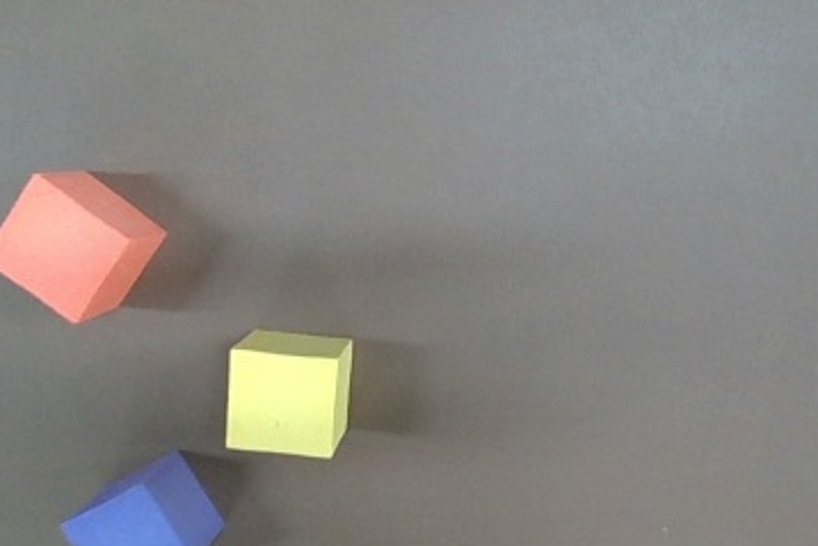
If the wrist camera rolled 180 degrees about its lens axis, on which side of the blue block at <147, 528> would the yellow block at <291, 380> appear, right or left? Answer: left
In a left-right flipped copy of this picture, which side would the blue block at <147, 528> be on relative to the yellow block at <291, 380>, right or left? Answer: right
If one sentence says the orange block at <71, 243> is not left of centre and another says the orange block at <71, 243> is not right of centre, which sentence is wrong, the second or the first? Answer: the first
